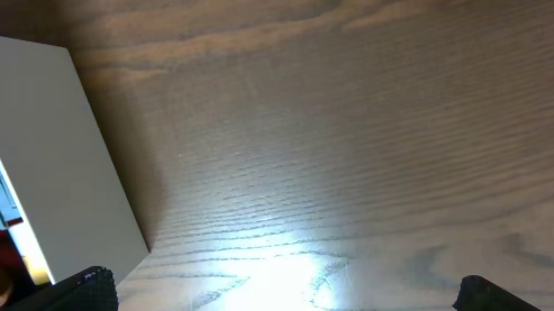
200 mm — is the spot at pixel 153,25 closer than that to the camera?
no
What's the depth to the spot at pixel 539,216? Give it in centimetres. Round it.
27 cm
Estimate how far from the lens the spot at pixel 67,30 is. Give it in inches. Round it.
11 in
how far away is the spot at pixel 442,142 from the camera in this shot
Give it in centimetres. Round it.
27 cm
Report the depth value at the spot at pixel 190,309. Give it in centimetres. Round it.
32 cm
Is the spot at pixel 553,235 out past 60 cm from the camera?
no
